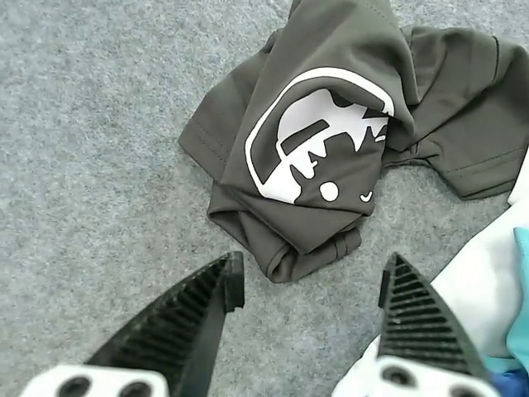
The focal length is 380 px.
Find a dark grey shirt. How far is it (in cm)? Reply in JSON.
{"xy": [331, 141], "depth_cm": 20.5}
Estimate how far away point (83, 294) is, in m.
0.225
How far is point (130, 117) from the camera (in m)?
0.237
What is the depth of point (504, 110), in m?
0.242
